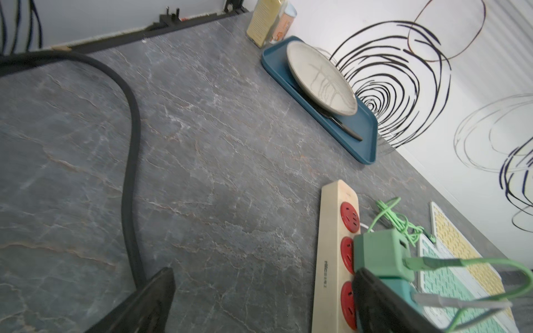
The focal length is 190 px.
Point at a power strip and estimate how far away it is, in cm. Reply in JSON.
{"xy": [334, 309], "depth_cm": 16.7}
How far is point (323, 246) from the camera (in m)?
0.215
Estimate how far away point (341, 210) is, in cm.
22.9
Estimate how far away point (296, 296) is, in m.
0.188
